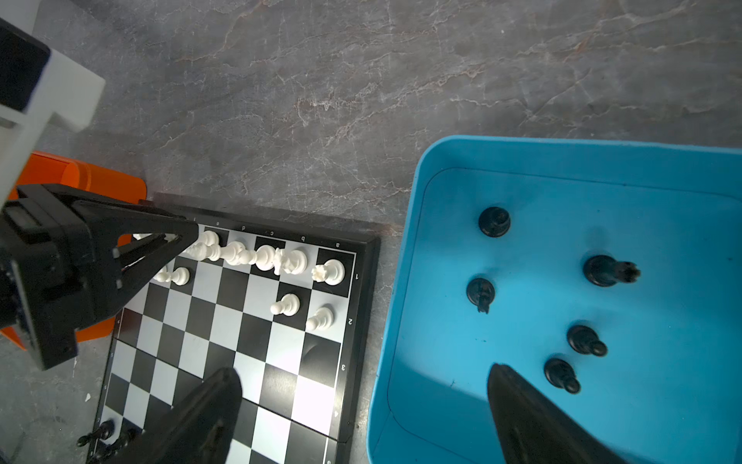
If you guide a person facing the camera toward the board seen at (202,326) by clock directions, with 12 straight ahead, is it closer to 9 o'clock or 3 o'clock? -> 3 o'clock
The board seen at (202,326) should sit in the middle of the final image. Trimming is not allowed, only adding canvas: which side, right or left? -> left
